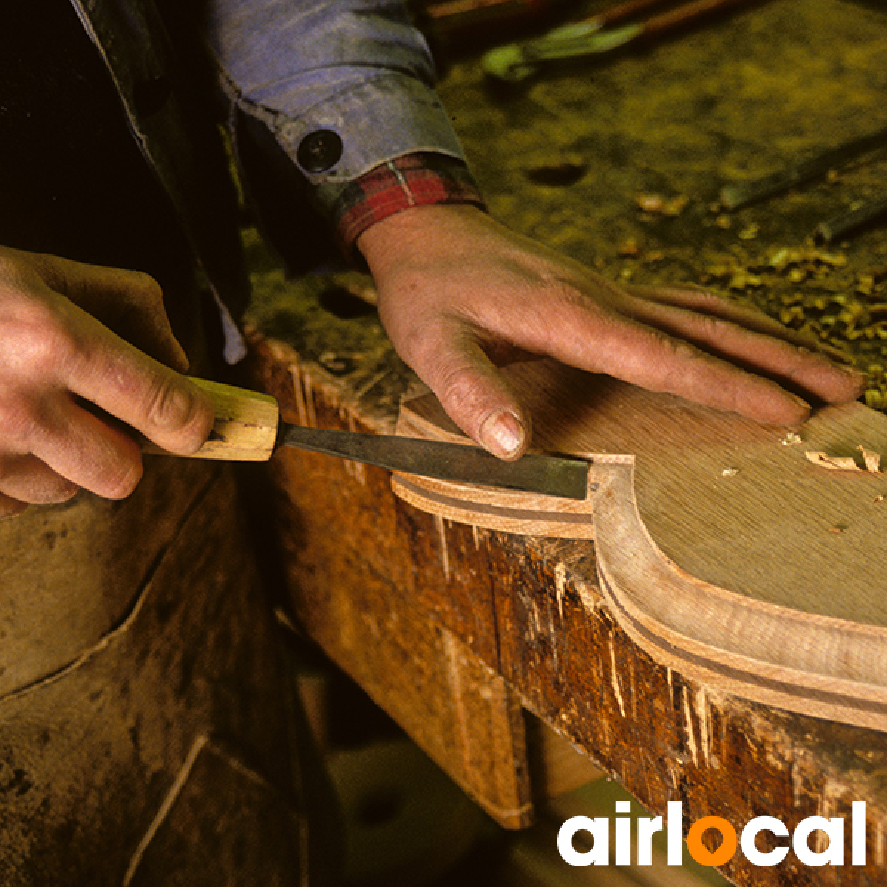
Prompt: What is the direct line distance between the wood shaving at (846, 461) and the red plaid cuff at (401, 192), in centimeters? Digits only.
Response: 23.5

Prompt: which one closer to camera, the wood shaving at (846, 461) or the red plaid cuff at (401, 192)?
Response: wood shaving

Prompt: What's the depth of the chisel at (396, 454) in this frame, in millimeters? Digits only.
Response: 538

